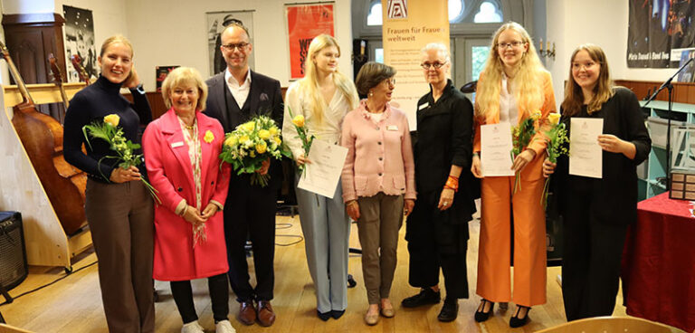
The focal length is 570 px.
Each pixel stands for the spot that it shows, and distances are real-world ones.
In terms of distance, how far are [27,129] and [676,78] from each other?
217 inches

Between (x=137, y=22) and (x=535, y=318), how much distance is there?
20.2 feet

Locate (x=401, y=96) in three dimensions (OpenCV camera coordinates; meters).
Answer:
(0.53, -0.69, 5.62)

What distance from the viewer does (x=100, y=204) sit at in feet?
8.99

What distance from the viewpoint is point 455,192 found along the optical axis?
3131 millimetres

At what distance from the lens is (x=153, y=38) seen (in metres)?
7.37

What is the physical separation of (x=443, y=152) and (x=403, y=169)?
0.80ft

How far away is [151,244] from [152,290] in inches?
10.4

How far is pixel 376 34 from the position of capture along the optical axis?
927 centimetres

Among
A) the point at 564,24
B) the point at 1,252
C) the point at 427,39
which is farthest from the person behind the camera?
the point at 564,24

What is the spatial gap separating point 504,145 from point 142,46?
5830mm

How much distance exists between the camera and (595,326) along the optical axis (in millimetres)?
1483

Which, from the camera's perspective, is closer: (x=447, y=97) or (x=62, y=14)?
(x=447, y=97)

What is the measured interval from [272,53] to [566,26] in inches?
144

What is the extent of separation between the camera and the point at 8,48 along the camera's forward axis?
538cm

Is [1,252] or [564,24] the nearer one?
[1,252]

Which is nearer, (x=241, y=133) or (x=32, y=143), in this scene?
(x=241, y=133)

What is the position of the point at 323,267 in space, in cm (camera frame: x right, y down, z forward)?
(-14, 59, 333)

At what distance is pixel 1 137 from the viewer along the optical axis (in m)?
4.22

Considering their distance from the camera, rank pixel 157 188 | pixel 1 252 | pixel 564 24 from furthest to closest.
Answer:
pixel 564 24 → pixel 1 252 → pixel 157 188

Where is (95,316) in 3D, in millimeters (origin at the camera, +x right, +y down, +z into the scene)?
(-1589, 944, 3590)

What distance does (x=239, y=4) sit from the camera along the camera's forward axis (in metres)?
7.29

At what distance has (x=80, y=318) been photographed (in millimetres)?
3568
